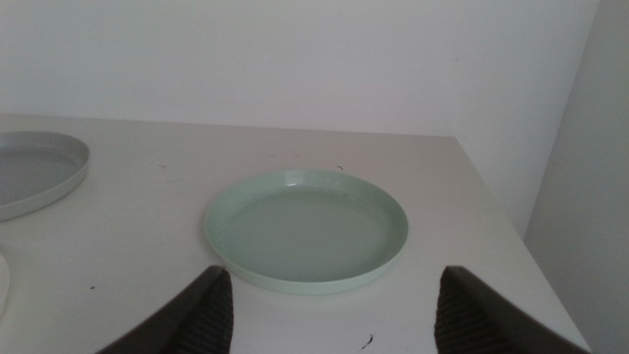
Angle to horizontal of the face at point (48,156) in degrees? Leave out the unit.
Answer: 4
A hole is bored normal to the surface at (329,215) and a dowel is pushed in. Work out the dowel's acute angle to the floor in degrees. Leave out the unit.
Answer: 89
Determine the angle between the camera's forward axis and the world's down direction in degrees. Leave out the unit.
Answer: 62
